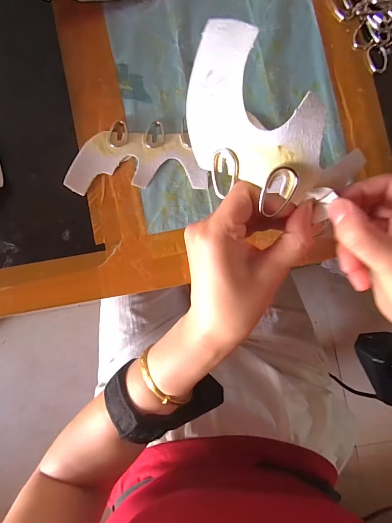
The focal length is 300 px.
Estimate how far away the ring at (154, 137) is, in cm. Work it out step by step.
Edge pixels: (153, 121), (153, 148)
Physical size ≈ 2.6 cm
Apparent size = 148 − 121 = 27 px
Depth = focal length × physical size ÷ apparent size = 300 × 2.6 ÷ 27 = 28.9 cm
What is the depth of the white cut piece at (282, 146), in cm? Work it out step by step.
Edge pixels: (194, 64), (327, 217)
Physical size ≈ 12.5 cm
Apparent size = √((327 − 194)² + (217 − 64)²) = 203 px
Depth = focal length × physical size ÷ apparent size = 300 × 12.5 ÷ 203 = 18.5 cm
